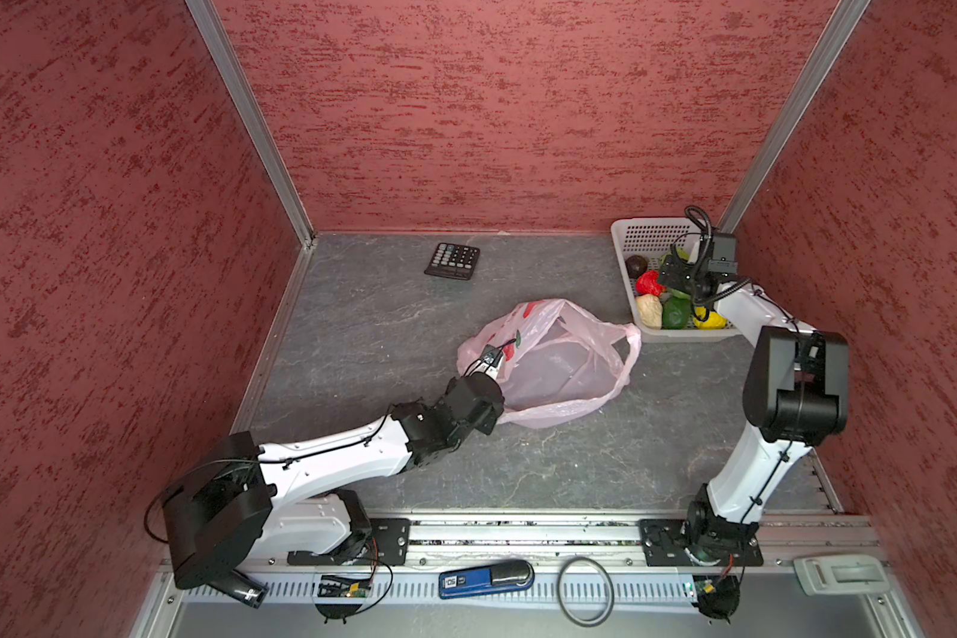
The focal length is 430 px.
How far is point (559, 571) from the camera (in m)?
0.726
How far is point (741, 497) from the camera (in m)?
0.612
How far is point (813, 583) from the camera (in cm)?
70.0
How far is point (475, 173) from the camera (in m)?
1.108
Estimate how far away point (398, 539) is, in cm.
75.1
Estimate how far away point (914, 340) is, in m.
0.699
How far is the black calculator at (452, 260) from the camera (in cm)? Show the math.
Actual span ≈ 12.6 cm
Edges: (429, 257), (475, 263)
Span in pixels = √((475 - 429)² + (263 - 257)²) = 46 px
Depth = focal length · actual span / span in pixels = 430 · 12.6 / 46 = 117.8 cm
